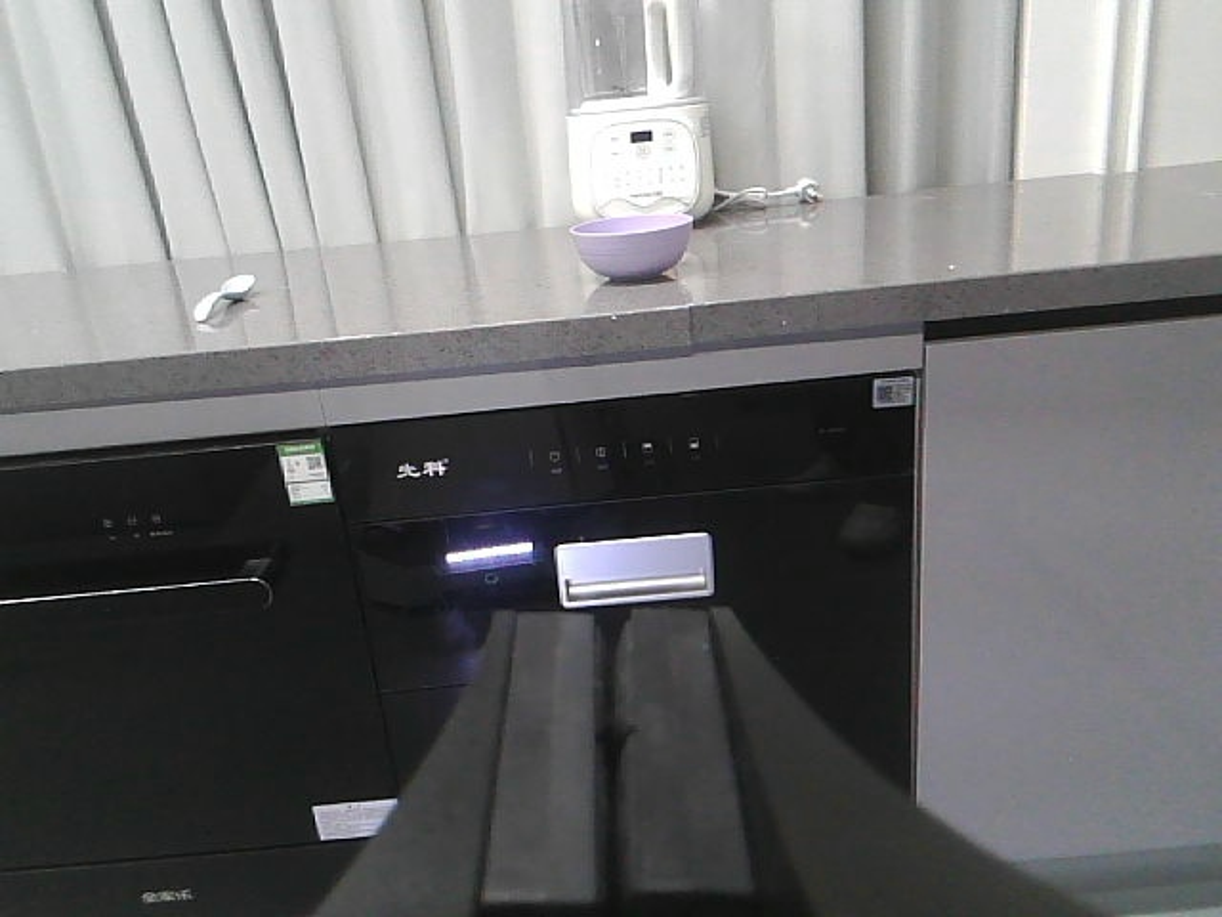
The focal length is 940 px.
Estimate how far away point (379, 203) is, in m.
1.52
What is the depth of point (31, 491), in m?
0.96
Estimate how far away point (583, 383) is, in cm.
93.8
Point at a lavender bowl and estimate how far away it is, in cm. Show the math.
Location: (632, 245)
Edge pixels: (577, 248), (686, 248)
Span in the image = 686 - 577 = 109 px
Physical span ~ 11.6 cm
Distance = focal length * physical span / span in the image = 940 * 11.6 / 109 = 100.0 cm
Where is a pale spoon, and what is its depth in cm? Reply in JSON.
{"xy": [220, 295], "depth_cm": 108.9}
